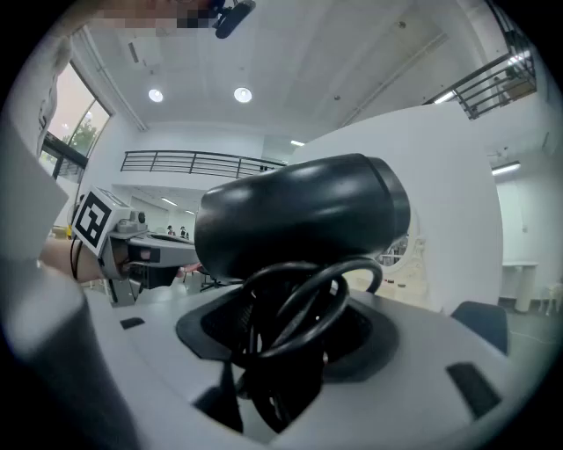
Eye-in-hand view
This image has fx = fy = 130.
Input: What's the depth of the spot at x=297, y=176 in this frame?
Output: 86 mm
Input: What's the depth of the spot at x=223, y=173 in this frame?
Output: 3614 mm
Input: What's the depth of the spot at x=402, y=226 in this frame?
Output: 74 mm
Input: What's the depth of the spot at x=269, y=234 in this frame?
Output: 82 mm
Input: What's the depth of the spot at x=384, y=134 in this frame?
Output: 899 mm
